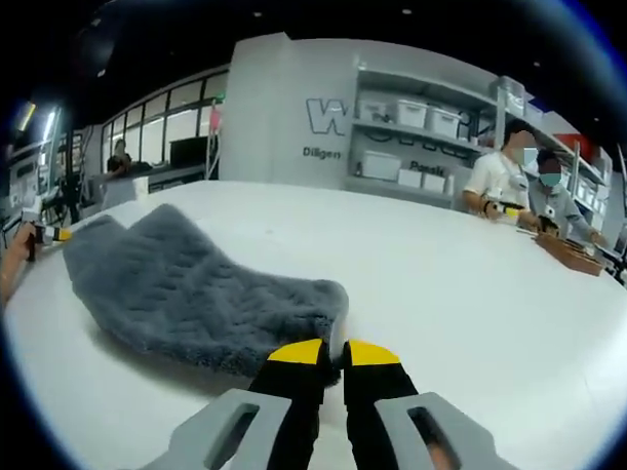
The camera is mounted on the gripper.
Question: Check which of the bench stand metal shelves @ (424, 124) and pixel (505, 287) is farther from the camera.
Answer: the bench stand metal shelves @ (424, 124)

Question: Check which of pixel (384, 266) and pixel (480, 84) is farther from the camera.
Answer: pixel (480, 84)

Question: Check which of pixel (455, 181) and pixel (424, 82) is farther from the camera.
Answer: pixel (424, 82)

Question: Check which of pixel (470, 91) and pixel (368, 245) is farther from the camera.
Answer: pixel (470, 91)

Question: Give the 3D distance separating pixel (384, 266) and the bench stand metal shelves @ (424, 124). Answer in m.
Answer: around 1.94 m

Question: Pixel (505, 287) to pixel (424, 82), how far (m)?
Answer: around 2.14 m

